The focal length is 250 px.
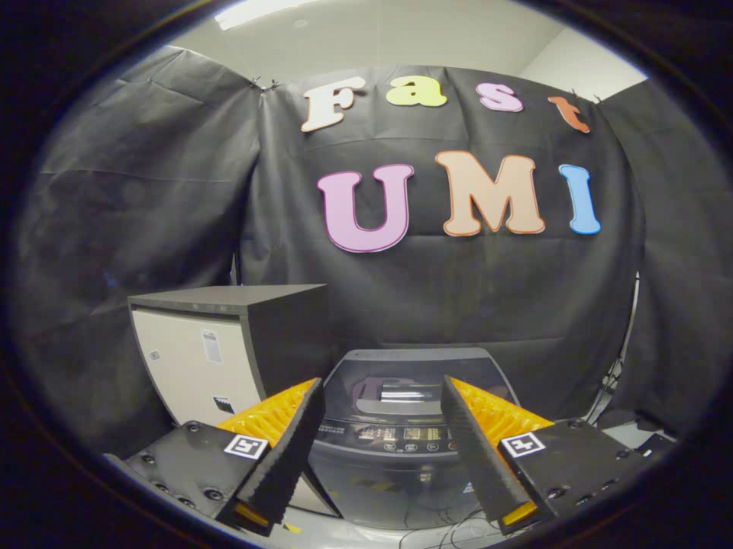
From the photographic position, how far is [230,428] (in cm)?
7.6

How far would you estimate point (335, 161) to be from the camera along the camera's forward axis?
29.85 inches

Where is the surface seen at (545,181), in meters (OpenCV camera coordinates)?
(0.559, -0.355, 0.593)

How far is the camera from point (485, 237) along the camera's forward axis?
638 mm

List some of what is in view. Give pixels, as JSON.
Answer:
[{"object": "small cabinet", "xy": [201, 367]}, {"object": "dark grey top-loading washing machine", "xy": [391, 450]}]

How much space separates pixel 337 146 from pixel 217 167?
448mm

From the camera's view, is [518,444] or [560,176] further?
[560,176]

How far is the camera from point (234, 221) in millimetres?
806

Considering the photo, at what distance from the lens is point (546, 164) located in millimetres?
592

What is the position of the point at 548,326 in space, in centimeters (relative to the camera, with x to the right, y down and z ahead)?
(53.2, 17.3, 57.9)

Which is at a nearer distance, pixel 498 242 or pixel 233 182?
pixel 498 242

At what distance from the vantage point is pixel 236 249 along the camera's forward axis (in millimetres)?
840

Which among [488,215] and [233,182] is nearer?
[488,215]

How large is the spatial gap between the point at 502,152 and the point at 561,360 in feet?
2.595

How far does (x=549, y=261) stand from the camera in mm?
587

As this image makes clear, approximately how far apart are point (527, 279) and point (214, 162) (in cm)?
112.5

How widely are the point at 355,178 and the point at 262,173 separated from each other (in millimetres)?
389

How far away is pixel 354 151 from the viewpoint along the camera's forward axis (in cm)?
74.3
